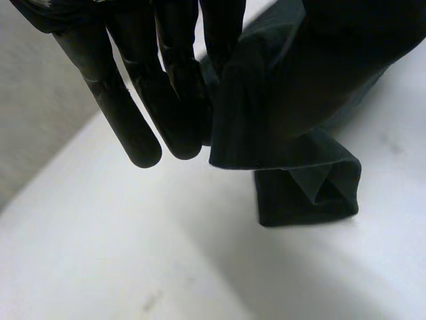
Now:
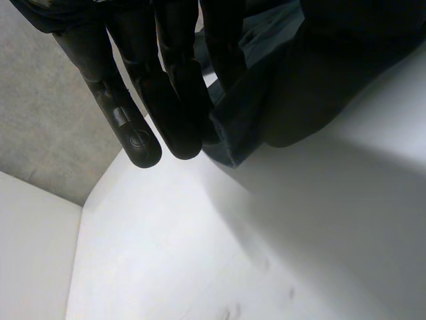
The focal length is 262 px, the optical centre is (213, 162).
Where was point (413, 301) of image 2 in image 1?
[243, 276]
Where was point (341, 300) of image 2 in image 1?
[215, 280]
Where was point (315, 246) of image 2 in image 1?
[206, 253]
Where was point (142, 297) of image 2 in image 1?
[81, 300]
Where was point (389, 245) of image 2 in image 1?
[238, 251]
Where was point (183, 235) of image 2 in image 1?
[118, 250]
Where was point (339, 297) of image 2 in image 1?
[214, 278]
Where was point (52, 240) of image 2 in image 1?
out of view
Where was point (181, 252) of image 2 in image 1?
[117, 262]
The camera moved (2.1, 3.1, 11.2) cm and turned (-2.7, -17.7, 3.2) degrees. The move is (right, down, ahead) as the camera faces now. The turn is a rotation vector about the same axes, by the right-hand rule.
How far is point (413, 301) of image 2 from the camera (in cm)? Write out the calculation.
In image 1: (243, 276)
Lens distortion: small
Corrected for the turn = (243, 276) rotated by (2.7, 17.7, -3.2) degrees = (336, 267)
Disparity in x = 336 - 413 = -77 px
Pixels from centre = 336 - 213 = 123 px
Depth = (focal length * move right - pixels from centre * move ahead) / disparity = (262 * 2.1 - 123 * 11.2) / (-77) = (550.2 - 1377.6) / (-77) = -827.4 / (-77) = 10.7 cm
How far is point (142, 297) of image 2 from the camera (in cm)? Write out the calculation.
In image 1: (81, 300)
Lens distortion: small
Corrected for the turn = (81, 300) rotated by (2.7, 17.7, -3.2) degrees = (179, 277)
Disparity in x = 179 - 142 = 37 px
Pixels from centre = 179 - 213 = -34 px
Depth = (focal length * move right - pixels from centre * move ahead) / disparity = (262 * 2.1 - (-34) * 11.2) / 37 = (550.2 - (-380.8)) / 37 = 931 / 37 = 25.2 cm
